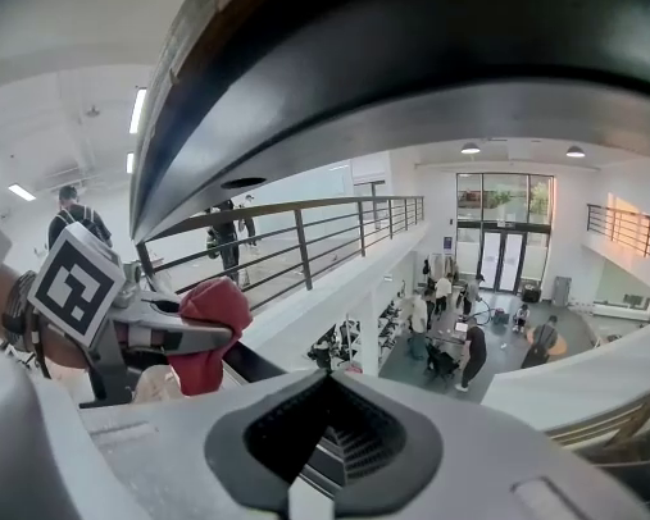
Between the point at (x=455, y=172) and the point at (x=360, y=315), which is at greater depth? -> the point at (x=455, y=172)
Estimate how far from the lens the point at (x=430, y=256) is. -> 6.65 m
What's the distance to the point at (x=475, y=149) from the camera position? -> 3.91 m
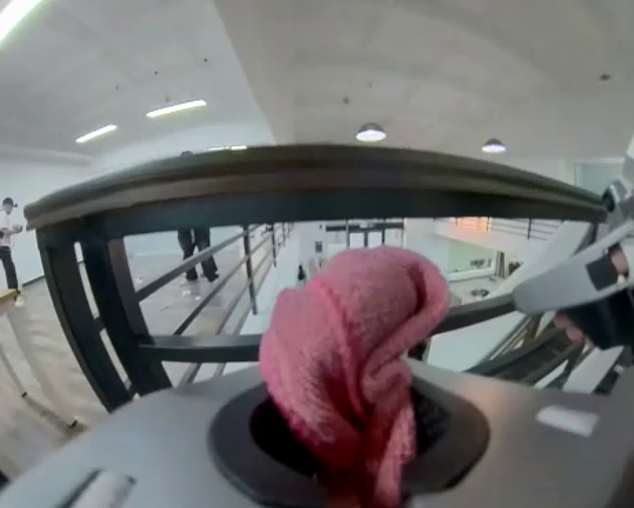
Between the point at (x=354, y=66) and the point at (x=489, y=158), which is at greater depth? -> the point at (x=489, y=158)
Estimate how far from the lens the point at (x=374, y=62) is. -> 2.81 m
What's the distance to the point at (x=348, y=72) from the camera position? -> 3.11 m
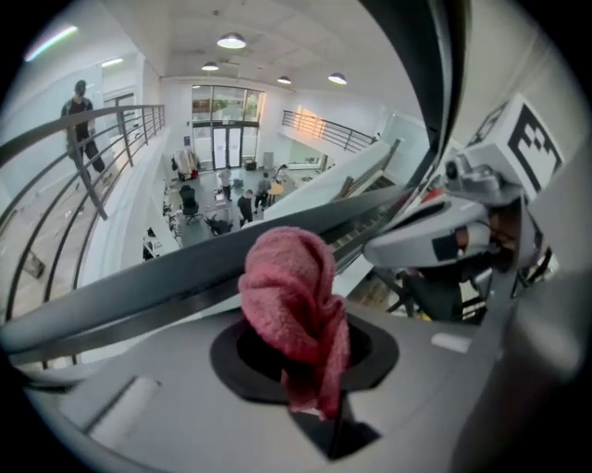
Between the point at (x=317, y=106) and the point at (x=241, y=172), which is at greater depth? -> the point at (x=241, y=172)
Estimate how far from the lens the point at (x=203, y=230) is. -> 3.96 m
What's the distance to the point at (x=356, y=179) from the camera position? -> 3.41 m
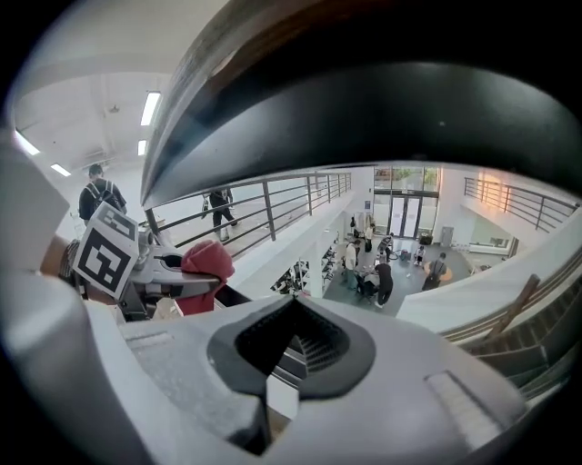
Between the point at (x=250, y=276) and the point at (x=376, y=301), which is at greater depth? -> the point at (x=376, y=301)
Estimate how far from the lens the point at (x=416, y=252) is. -> 4.66 m
What's the distance to the point at (x=374, y=189) from the camera position? -> 6.45 m
